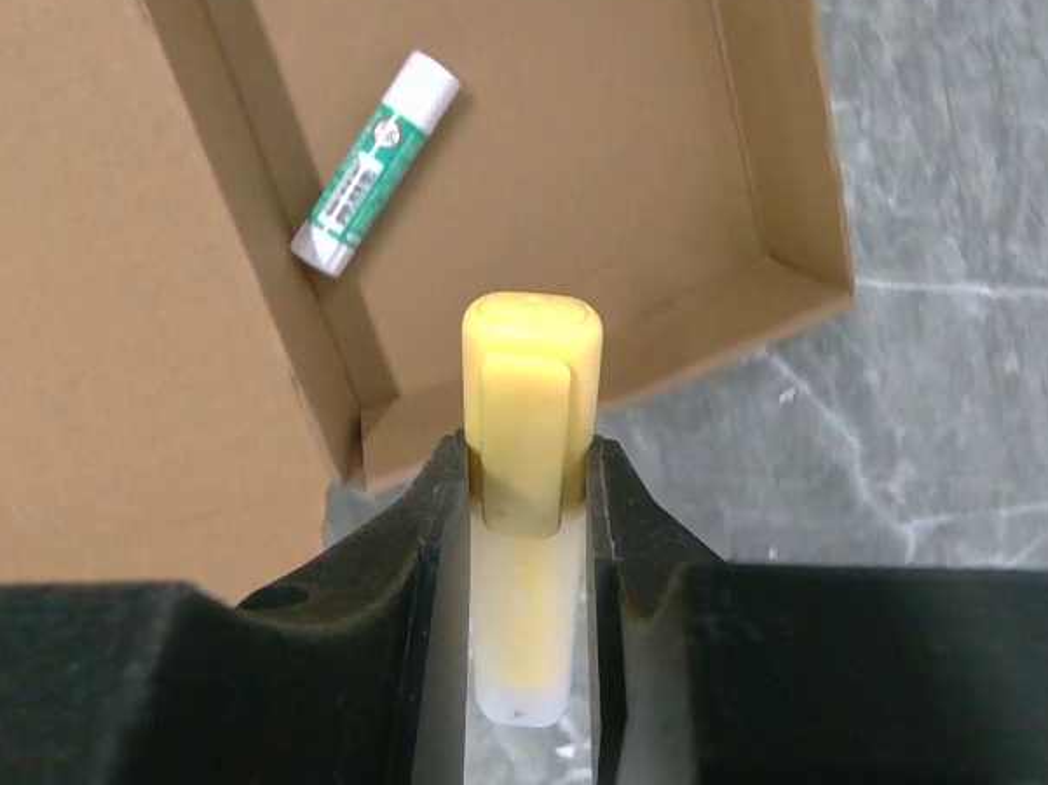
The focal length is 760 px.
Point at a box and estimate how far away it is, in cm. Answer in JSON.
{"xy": [107, 388], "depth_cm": 22.8}
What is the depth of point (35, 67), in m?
0.201
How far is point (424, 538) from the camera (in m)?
0.093
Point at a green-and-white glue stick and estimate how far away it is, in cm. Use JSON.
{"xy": [424, 86], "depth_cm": 25.3}
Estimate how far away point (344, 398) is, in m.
0.272
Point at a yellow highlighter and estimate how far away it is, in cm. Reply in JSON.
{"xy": [532, 332], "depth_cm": 12.0}
